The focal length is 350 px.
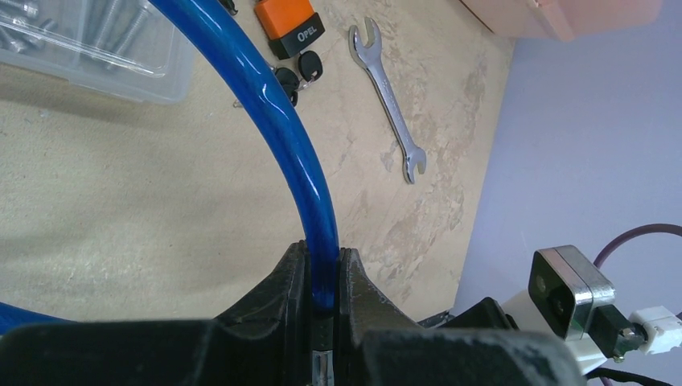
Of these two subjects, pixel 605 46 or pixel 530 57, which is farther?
pixel 530 57

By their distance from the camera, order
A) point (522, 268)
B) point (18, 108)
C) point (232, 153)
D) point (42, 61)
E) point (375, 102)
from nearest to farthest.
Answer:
1. point (42, 61)
2. point (18, 108)
3. point (232, 153)
4. point (375, 102)
5. point (522, 268)

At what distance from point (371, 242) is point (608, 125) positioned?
51.2cm

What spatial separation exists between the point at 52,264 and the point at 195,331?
224 millimetres

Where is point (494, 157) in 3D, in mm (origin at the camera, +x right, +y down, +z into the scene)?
(315, -83, 735)

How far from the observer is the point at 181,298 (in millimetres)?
257

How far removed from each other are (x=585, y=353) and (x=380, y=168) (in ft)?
0.888

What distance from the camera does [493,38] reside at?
0.591 metres

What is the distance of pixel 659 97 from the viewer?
0.576m

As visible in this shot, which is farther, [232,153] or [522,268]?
[522,268]

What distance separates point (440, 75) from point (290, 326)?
1.567ft

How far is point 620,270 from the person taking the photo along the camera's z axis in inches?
22.95

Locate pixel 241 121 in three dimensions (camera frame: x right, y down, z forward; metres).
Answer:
(-0.080, -0.057, 0.265)

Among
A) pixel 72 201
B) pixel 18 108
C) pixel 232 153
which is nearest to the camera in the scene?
pixel 18 108

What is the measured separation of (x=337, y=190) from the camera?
14.36 inches

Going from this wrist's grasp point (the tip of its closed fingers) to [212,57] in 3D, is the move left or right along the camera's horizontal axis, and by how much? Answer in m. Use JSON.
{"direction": "left", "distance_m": 0.026}

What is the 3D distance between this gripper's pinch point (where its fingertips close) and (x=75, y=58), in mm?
141

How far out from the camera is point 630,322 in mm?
174

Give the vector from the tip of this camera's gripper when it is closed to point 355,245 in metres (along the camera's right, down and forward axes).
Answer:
(0.018, 0.034, 0.260)

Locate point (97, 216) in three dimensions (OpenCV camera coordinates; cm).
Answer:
(-15.0, 1.2, 20.6)

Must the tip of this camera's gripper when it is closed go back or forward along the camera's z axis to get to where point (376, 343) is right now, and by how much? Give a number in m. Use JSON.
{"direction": "back", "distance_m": 0.116}

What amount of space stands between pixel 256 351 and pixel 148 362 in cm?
1.6

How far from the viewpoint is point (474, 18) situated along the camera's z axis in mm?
524

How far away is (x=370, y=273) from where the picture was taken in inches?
17.62

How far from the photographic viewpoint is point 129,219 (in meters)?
0.219

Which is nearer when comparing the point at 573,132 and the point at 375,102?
the point at 375,102

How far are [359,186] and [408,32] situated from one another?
192mm
